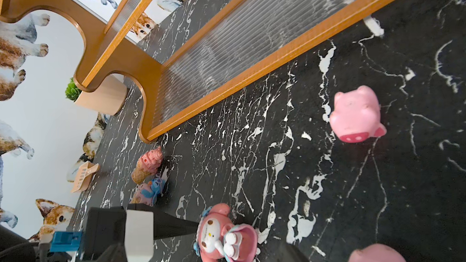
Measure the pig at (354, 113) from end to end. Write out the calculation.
Physical size ≈ 3.8 cm
Edges: (348, 91), (362, 141)
Size in pixels = √((362 - 348)² + (141 - 91)²) = 52 px
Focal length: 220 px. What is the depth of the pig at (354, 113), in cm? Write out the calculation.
Distance = focal length · physical size / size in pixels = 220 · 3.8 / 52 = 16.1 cm
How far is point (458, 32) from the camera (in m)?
0.160
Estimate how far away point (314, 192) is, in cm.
19.2
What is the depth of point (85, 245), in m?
0.126
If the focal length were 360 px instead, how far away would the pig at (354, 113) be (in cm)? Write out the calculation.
Distance = focal length · physical size / size in pixels = 360 · 3.8 / 52 = 26.3 cm
